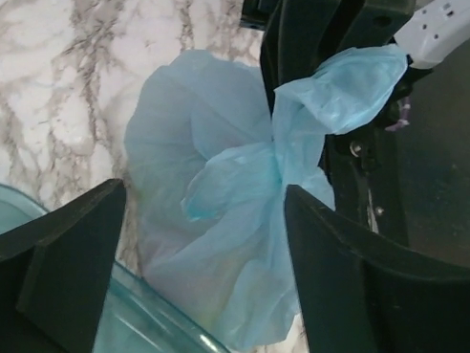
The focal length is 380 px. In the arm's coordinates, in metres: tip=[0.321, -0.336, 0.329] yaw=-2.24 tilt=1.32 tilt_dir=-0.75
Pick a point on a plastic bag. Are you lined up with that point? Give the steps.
Plastic bag: pixel (246, 159)
Going straight down, the gripper lands at: (132, 275)
Error right in the picture ≈ 0.026 m
Error up in the picture ≈ 0.025 m
Picture right, in the arm's axes = (cos(yaw), sin(yaw)) = (cos(-2.24), sin(-2.24)) = (-0.620, -0.784)
Picture up, in the arm's axes = (-sin(yaw), cos(yaw)) = (0.784, -0.620)
Move = error right × picture right + error up × picture up = 0.026 × (-0.620, -0.784) + 0.025 × (0.784, -0.620) = (0.003, -0.036) m
Target = tip + move = (0.321, -0.336) + (0.003, -0.036) = (0.324, -0.372) m
Distance to move = √(0.003² + (-0.036)²) = 0.036 m
Lined up (within 0.02 m)? 0.036 ≥ 0.02, so no
